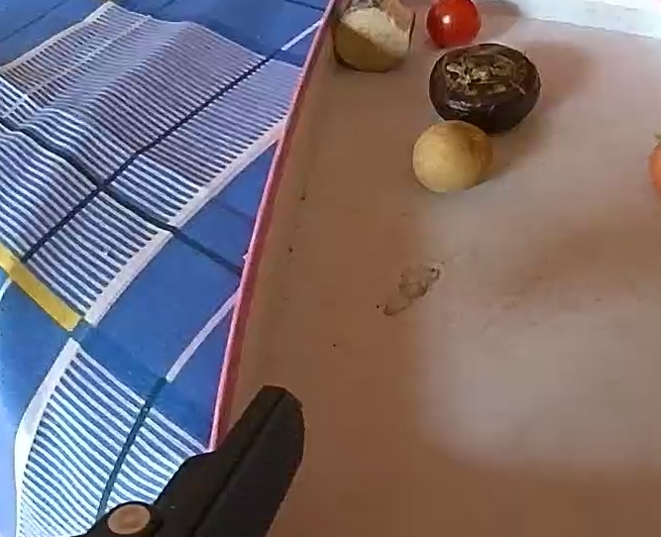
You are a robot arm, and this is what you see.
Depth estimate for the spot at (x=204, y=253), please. About 19.8 cm
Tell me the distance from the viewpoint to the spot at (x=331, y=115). About 23.6 cm
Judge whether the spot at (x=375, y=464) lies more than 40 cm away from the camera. No
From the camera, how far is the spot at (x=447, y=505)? About 14.4 cm
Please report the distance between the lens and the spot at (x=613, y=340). About 16.9 cm
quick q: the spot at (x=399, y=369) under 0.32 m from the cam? Yes
